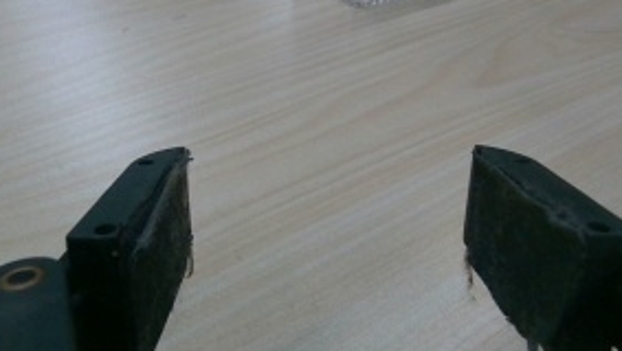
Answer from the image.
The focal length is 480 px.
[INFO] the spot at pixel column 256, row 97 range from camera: 22 centimetres.
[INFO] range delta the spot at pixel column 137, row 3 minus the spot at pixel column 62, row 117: 9 centimetres.
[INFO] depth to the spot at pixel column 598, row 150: 20 centimetres.
